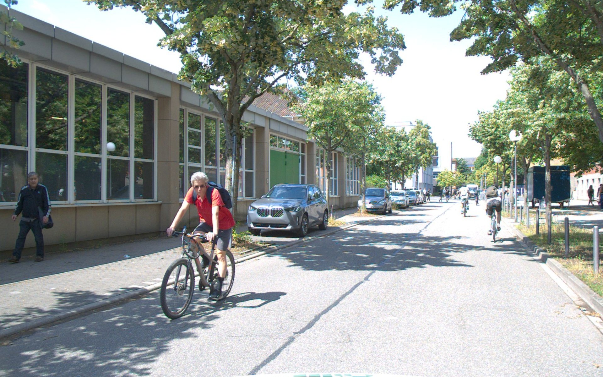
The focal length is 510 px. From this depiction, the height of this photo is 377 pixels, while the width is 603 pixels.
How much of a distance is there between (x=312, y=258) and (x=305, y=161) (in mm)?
19185

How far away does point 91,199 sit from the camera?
14249mm

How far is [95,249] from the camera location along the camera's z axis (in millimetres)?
12400

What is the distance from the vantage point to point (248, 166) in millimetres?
23122

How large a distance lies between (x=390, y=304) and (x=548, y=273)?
433cm

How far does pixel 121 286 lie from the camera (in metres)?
7.99

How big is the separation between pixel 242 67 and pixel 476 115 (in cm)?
2802

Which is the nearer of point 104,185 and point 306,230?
point 104,185

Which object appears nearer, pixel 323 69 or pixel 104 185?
pixel 104 185

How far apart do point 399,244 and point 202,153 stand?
8.23 m

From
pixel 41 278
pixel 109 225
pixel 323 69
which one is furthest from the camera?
pixel 323 69

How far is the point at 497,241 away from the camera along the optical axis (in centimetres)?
1512

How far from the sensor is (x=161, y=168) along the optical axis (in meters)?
15.7

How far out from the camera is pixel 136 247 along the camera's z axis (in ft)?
42.4

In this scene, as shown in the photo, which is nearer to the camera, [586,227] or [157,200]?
[157,200]

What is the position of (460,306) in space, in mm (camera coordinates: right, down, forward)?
(2046, 1533, 6744)

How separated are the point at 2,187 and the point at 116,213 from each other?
287cm

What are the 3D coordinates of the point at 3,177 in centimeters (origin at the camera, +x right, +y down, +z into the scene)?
(-711, -17, 1189)

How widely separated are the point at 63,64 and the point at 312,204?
8.79 m

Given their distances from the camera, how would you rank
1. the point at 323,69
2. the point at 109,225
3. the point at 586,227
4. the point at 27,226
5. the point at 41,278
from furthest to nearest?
the point at 586,227 > the point at 323,69 > the point at 109,225 > the point at 27,226 > the point at 41,278

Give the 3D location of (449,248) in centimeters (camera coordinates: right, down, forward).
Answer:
(380, 158, 1345)

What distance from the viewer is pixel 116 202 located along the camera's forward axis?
14061 millimetres

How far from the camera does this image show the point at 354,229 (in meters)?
20.0
